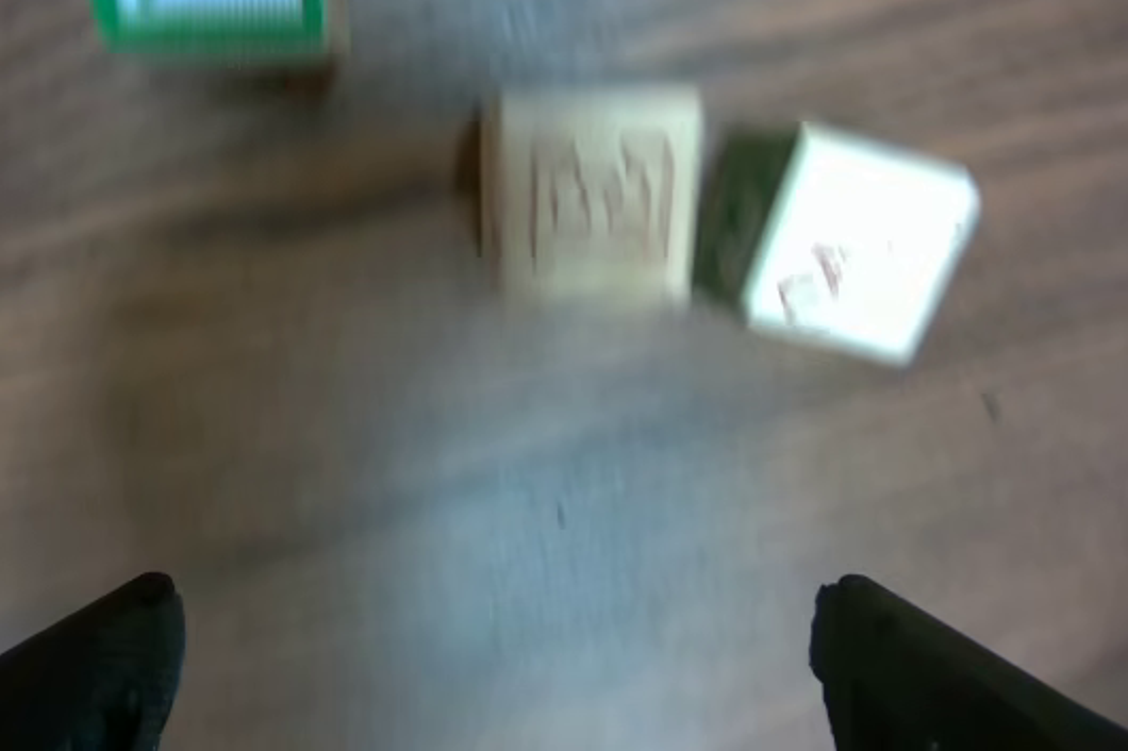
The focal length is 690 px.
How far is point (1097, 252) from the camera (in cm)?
14.5
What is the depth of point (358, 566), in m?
0.15
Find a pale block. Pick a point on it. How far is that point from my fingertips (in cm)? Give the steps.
Where the fingertips would meet: at (486, 614), depth ≈ 9.5 cm
Pale block: at (590, 152), depth ≈ 10.2 cm
Forward = object depth - fingertip depth = 10.2 - 9.5 = 0.7 cm
Right of the fingertips ≈ 1.5 cm
Down from the fingertips ≈ -6.6 cm
Straight-line distance = sqrt(forward^2 + right^2 + down^2) = sqrt(0.7^2 + 1.5^2 + (-6.6)^2) = 6.8 cm
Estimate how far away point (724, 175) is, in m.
0.13
